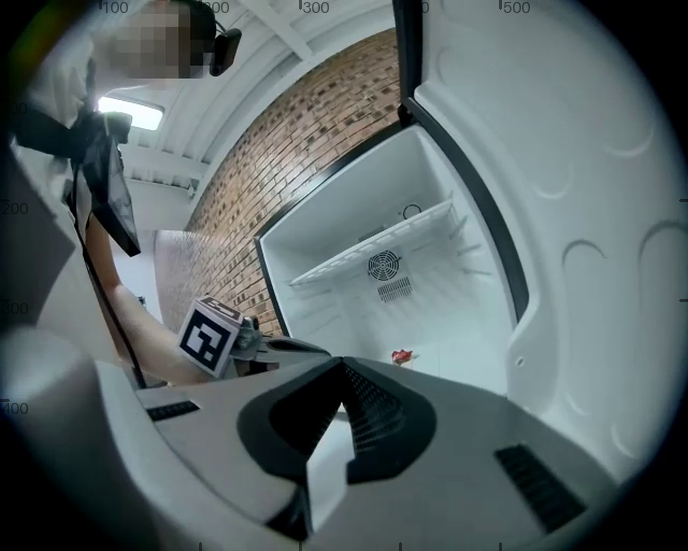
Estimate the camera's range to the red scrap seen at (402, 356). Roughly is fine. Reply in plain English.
Maybe 36cm.
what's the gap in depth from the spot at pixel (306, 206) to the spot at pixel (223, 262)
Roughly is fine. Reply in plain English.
77cm behind.
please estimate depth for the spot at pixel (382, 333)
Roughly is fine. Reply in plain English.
Looks like 43cm.
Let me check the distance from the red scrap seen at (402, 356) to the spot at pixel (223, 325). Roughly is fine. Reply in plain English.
Somewhere around 38cm.
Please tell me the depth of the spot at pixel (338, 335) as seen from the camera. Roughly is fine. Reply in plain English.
Approximately 43cm.
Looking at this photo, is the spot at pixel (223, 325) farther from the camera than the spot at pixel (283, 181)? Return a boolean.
False
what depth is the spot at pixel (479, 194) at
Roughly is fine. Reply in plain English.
Somewhere near 13cm.
